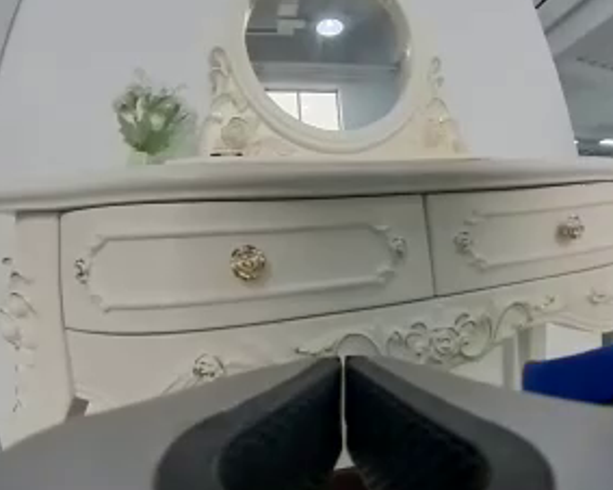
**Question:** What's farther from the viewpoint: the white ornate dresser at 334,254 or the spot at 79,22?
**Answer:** The spot at 79,22.

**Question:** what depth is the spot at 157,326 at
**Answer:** Roughly 29.6 cm.

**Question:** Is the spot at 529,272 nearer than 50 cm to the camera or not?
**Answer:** Yes.

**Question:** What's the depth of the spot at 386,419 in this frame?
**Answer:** Roughly 8.8 cm.

